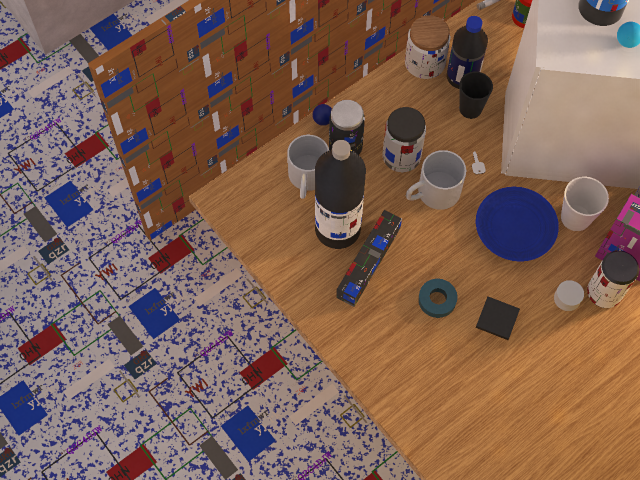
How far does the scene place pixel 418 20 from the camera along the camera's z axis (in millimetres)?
2149

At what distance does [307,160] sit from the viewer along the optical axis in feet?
7.03

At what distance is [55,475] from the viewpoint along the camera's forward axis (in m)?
2.56

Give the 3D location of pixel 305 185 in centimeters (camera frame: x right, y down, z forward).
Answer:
(-2.7, -10.2, 205.0)

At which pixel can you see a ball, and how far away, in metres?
(629, 34), 1.779 metres

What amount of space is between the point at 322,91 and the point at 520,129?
0.93m

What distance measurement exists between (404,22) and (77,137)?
3.031 ft

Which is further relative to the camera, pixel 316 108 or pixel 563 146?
pixel 316 108

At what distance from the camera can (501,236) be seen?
2074mm

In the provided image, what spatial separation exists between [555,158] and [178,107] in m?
0.84

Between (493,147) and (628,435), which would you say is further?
(493,147)

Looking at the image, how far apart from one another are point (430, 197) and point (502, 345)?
1.018ft

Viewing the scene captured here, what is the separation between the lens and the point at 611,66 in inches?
70.81

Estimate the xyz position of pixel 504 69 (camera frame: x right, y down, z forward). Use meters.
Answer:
(0.378, -0.349, 2.236)

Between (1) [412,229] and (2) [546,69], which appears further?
(1) [412,229]

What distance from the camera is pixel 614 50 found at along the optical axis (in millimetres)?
1812

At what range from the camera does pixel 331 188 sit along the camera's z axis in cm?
185.3

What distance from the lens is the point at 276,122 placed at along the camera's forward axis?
277.3 cm
